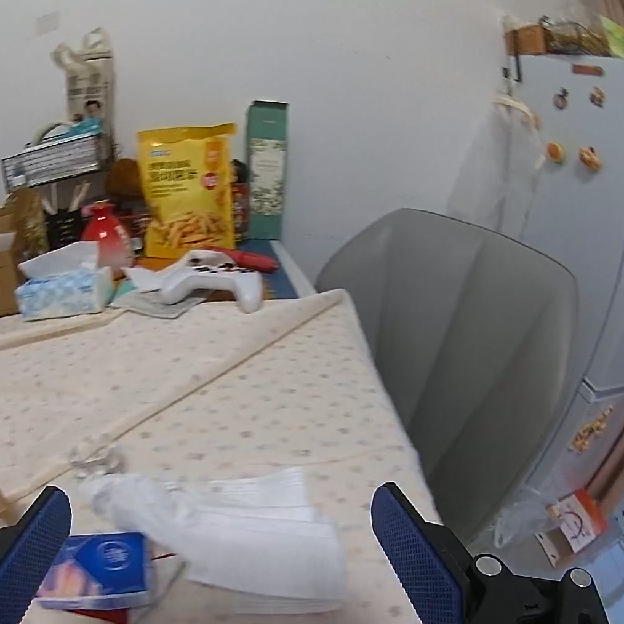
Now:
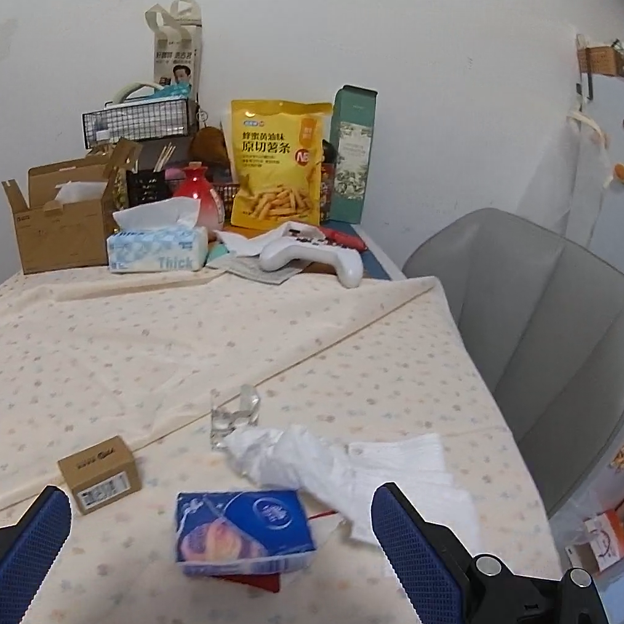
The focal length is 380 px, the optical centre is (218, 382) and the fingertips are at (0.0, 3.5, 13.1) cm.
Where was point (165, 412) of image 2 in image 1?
[46, 461]
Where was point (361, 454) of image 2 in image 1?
[219, 492]
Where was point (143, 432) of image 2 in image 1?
[26, 481]
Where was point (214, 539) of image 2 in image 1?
[63, 578]
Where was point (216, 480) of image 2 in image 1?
[86, 523]
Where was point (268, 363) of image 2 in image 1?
[142, 405]
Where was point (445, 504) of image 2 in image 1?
[298, 541]
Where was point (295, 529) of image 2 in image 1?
[131, 570]
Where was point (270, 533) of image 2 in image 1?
[109, 574]
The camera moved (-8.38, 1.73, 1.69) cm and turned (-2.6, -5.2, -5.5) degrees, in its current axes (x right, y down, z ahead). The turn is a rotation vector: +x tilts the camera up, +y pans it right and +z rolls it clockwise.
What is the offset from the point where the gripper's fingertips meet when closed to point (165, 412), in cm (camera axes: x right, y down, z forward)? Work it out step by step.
Same point in image 1: (46, 461)
Lens distortion: too large to triangulate
Estimated depth ≈ 29.5 cm
Right of the camera = (x - centre x) × depth / focal length = (165 - 218) × 29.5 / 380 = -4.1 cm
Down from the camera = (y - centre y) × depth / focal length = (412 - 382) × 29.5 / 380 = 2.3 cm
From the fingertips = (right, down, depth) - fingertips = (-4.1, 2.3, 29.5) - (0.0, 3.5, 13.1) = (-4.1, -1.2, 16.4) cm
If I closed now, would that point be between the fingertips? no
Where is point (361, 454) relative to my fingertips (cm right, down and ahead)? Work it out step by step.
Same point in image 1: (219, 492)
Lens distortion: too large to triangulate
Estimated depth ≈ 25.5 cm
Right of the camera ≈ 10.2 cm
Down from the camera ≈ 5.1 cm
From the fingertips = (right, down, depth) - fingertips = (10.2, 5.1, 25.5) - (0.0, 3.5, 13.1) = (10.2, 1.6, 12.4) cm
If I closed now, would that point be between the fingertips? no
